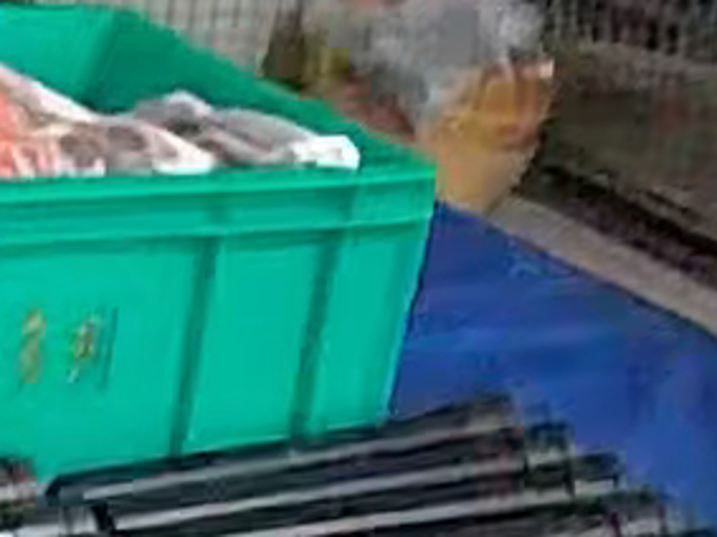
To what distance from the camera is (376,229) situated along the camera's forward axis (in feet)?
2.786

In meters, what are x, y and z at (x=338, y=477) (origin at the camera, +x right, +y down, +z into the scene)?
(-0.009, 0.089, 0.804)

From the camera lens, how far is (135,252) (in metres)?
0.780

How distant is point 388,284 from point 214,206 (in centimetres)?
11.1

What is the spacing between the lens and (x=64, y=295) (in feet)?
2.515

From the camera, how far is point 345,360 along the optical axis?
86.8cm

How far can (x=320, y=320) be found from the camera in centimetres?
85.2

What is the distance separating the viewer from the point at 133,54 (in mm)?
1030

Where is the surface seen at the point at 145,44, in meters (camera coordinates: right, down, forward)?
(-0.116, -0.122, 1.033)

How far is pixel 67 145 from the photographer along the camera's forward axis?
2.695ft

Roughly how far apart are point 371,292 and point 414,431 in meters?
0.066

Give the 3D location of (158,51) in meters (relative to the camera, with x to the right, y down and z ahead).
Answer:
(-0.109, -0.118, 1.029)

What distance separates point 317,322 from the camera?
85.2 cm

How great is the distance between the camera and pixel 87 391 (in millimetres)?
793
